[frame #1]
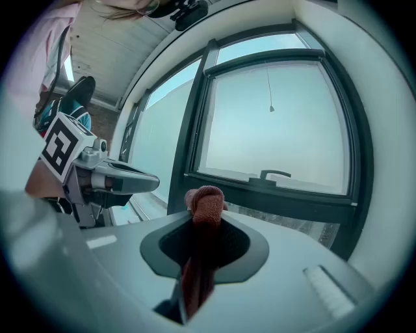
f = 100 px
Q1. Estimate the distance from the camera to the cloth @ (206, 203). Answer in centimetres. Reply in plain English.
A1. The camera sees the cloth @ (206, 203) at a depth of 8.5 centimetres.

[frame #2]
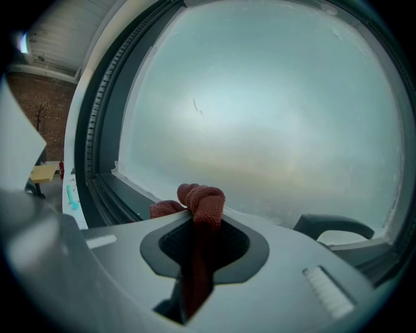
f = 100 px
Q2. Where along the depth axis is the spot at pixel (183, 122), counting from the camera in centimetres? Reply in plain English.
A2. Relative to the camera, the spot at pixel (183, 122) sits at a depth of 13.4 centimetres.

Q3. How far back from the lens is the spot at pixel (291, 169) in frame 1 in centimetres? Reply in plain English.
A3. Looking through the camera, the spot at pixel (291, 169) in frame 1 is about 37.0 centimetres away.

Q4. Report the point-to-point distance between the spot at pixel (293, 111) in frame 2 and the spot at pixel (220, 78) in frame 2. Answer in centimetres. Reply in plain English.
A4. As the crow flies, the spot at pixel (293, 111) in frame 2 to the spot at pixel (220, 78) in frame 2 is 10.4 centimetres.

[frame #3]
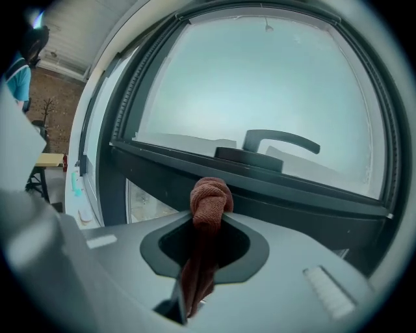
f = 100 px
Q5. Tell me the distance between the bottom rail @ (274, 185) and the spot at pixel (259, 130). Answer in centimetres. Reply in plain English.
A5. Between the bottom rail @ (274, 185) and the spot at pixel (259, 130), the distance is 8.9 centimetres.

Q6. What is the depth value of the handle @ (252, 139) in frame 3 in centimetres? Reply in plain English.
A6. The distance from the camera to the handle @ (252, 139) in frame 3 comes out to 15.3 centimetres.

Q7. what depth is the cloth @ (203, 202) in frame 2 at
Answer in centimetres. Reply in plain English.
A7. The estimated depth of the cloth @ (203, 202) in frame 2 from the camera is 9.0 centimetres.

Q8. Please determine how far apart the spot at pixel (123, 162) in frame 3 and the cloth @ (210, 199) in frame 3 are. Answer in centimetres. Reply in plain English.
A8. The cloth @ (210, 199) in frame 3 lies at a distance from the spot at pixel (123, 162) in frame 3 of about 29.0 centimetres.

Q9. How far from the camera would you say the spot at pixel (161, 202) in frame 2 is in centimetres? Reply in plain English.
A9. The distance from the camera to the spot at pixel (161, 202) in frame 2 comes out to 10.8 centimetres.

